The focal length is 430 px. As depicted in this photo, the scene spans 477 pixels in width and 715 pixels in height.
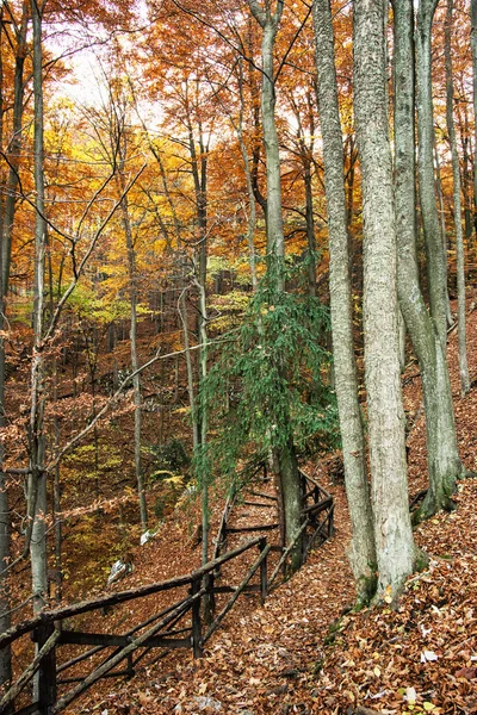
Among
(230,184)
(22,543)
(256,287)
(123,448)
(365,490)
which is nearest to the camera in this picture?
(365,490)

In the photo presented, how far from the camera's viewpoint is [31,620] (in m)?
3.34

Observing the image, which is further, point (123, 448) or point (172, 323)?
point (172, 323)

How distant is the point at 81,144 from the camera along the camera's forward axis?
12898mm

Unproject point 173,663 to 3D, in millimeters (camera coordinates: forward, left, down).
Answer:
(5840, 889, 4184)

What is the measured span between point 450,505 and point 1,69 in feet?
36.2

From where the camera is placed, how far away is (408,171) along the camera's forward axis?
20.2 feet

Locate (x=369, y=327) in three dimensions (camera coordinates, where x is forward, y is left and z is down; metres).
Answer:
(4.16, -1.27, -0.30)

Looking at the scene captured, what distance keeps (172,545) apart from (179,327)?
12716mm

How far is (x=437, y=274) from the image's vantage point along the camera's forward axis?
21.2ft

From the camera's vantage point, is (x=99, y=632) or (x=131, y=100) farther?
(x=131, y=100)

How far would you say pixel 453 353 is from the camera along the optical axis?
1446 centimetres

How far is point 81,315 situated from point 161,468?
6.24 metres

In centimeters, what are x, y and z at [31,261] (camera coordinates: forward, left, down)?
(1136, 550, -255)

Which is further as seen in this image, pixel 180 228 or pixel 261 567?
pixel 180 228

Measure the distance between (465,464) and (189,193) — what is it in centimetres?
999

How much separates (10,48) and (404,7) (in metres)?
7.42

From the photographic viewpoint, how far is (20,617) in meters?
10.6

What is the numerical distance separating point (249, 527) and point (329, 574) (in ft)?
9.23

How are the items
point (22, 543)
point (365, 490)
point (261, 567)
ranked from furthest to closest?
point (22, 543) → point (261, 567) → point (365, 490)

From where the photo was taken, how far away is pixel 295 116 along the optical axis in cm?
1257

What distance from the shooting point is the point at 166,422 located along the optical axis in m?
18.6

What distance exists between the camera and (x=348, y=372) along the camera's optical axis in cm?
486
